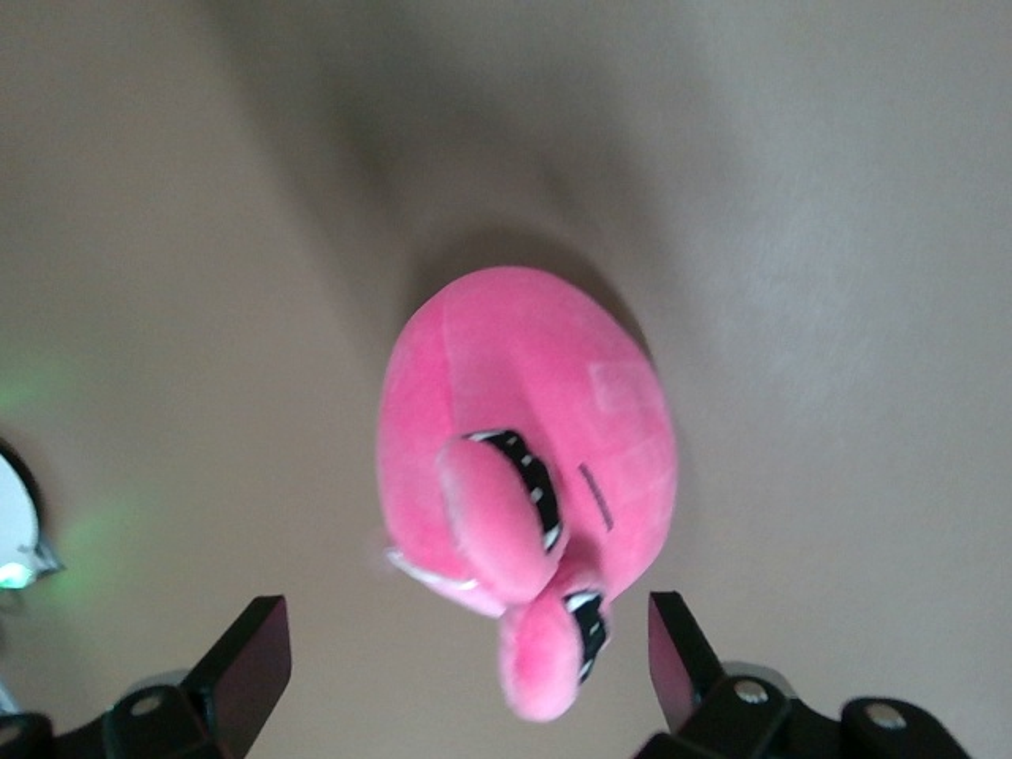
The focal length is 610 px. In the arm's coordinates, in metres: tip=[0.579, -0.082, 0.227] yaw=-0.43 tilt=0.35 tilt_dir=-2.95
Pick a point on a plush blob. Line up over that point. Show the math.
Plush blob: at (525, 449)
Going straight down, the gripper lands at: (510, 526)
Gap right in the image: about -0.004 m
Gap up in the image: about 0.013 m
Image right, in the arm's axes = (cos(yaw), sin(yaw)) = (cos(-0.43), sin(-0.43)) = (0.909, -0.417)
Image up, in the arm's axes = (-sin(yaw), cos(yaw)) = (0.417, 0.909)
Move = gap right * image right + gap up * image up = -0.004 * (0.909, -0.417) + 0.013 * (0.417, 0.909) = (0.002, 0.013) m
New position = tip + move = (0.579, -0.082) + (0.002, 0.013) = (0.581, -0.069) m
Length of the move = sqrt(0.002^2 + 0.013^2) = 0.013 m
Lined up already (within 0.02 m)? 0.013 < 0.02, so yes
